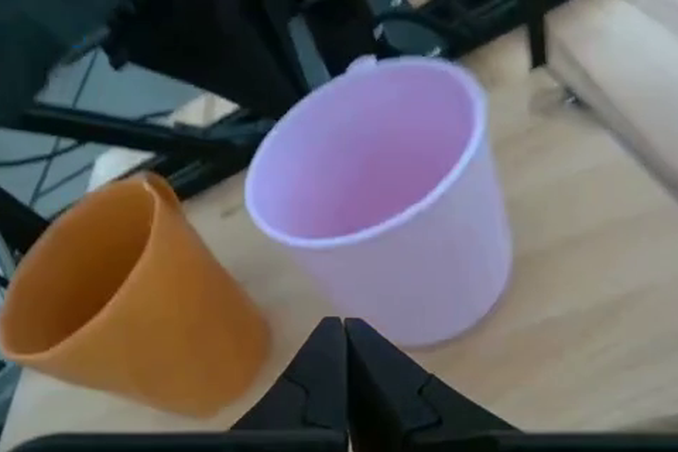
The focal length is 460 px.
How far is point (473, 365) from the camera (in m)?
0.187
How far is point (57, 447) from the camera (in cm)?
3.5
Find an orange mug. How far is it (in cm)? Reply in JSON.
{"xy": [132, 318], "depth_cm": 16.3}
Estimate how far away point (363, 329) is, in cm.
9.8
